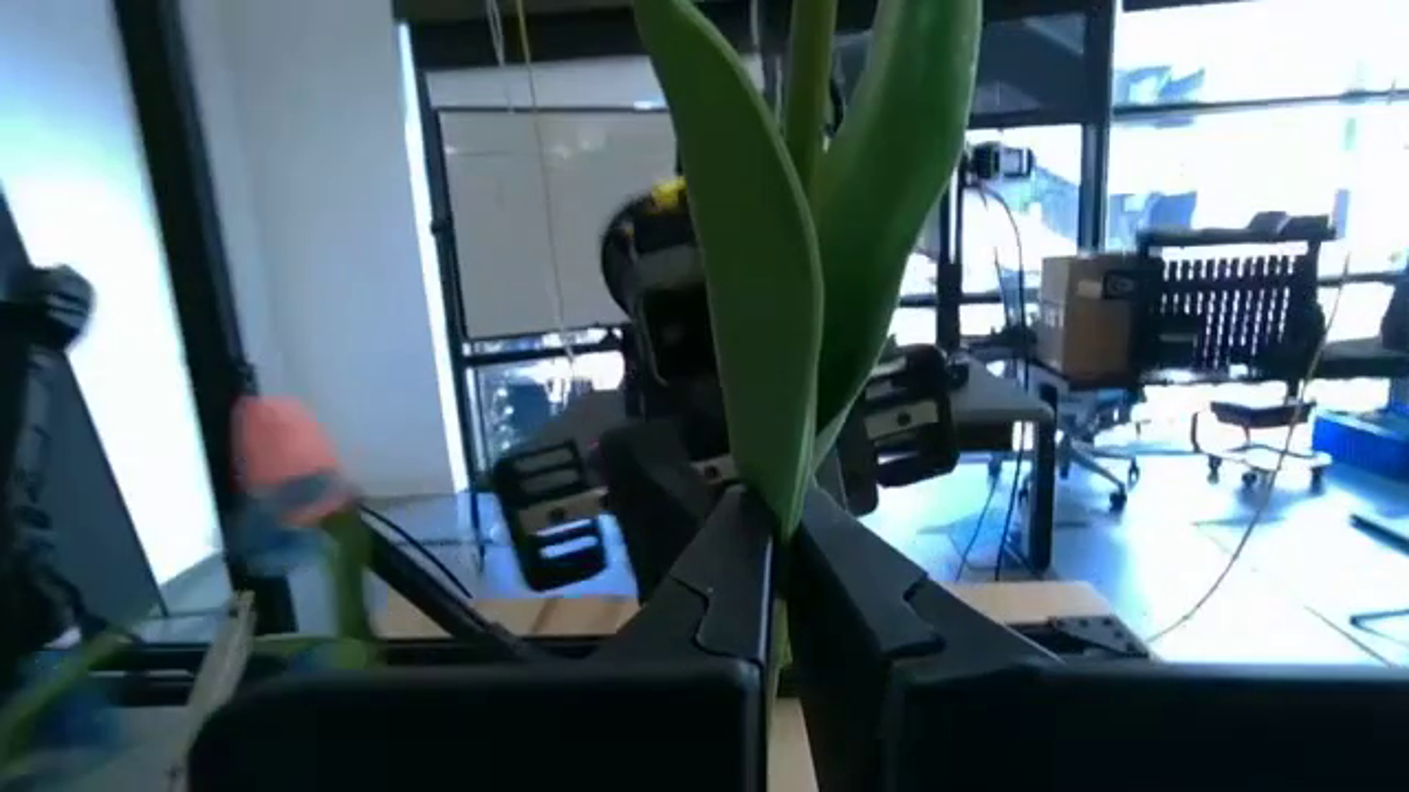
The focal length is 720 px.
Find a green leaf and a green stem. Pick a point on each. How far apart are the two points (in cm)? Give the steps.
Green leaf: pixel (745, 199), depth ≈ 9.1 cm
Green stem: pixel (809, 53), depth ≈ 9.4 cm
Difference in the image plane ≈ 2.2 cm
Depth difference = 9.4 - 9.1 = 0.3 cm
Total distance = sqrt(difference in the image plane^2 + depth difference^2) = sqrt(2.2^2 + 0.3^2) = 2.2 cm
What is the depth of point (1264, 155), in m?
2.89
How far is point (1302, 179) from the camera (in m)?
2.90
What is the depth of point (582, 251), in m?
2.94
